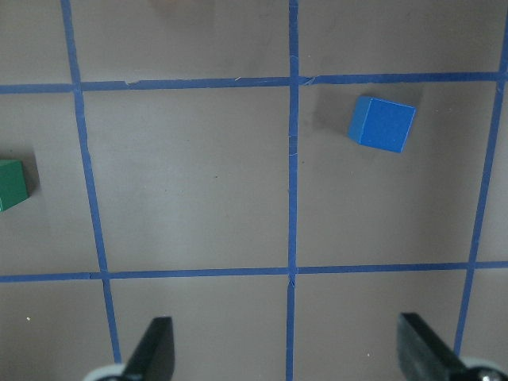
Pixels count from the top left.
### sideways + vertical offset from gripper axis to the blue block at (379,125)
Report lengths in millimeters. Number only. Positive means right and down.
(+116, -100)

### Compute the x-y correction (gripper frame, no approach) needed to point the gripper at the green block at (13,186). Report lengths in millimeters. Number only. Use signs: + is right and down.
(-293, -32)

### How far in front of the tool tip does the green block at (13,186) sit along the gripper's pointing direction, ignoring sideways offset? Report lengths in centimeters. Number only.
26.8

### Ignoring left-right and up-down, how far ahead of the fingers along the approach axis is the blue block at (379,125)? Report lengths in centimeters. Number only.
23.5

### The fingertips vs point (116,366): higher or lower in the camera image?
higher

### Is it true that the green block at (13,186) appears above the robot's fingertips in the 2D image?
yes

